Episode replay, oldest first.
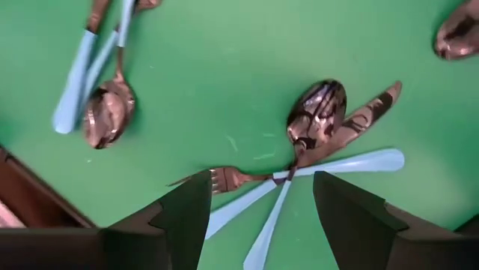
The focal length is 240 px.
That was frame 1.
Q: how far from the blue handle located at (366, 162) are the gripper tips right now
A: I'd put it at 13.3 cm.
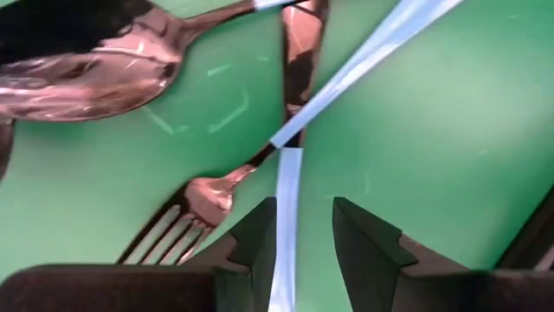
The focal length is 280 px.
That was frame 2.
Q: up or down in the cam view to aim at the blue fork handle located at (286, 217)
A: Down, in the image.
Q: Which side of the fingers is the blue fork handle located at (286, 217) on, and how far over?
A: Should be 0.7 cm left.
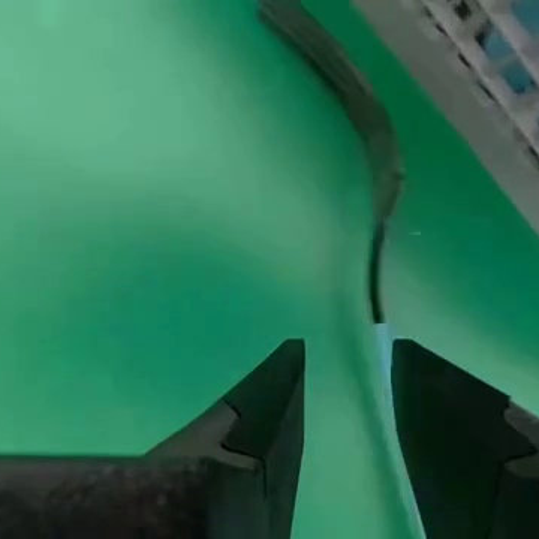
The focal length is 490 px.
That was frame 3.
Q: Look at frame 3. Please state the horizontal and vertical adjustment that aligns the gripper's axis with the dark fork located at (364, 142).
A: I'd say 0.7 cm right and 4.1 cm up.
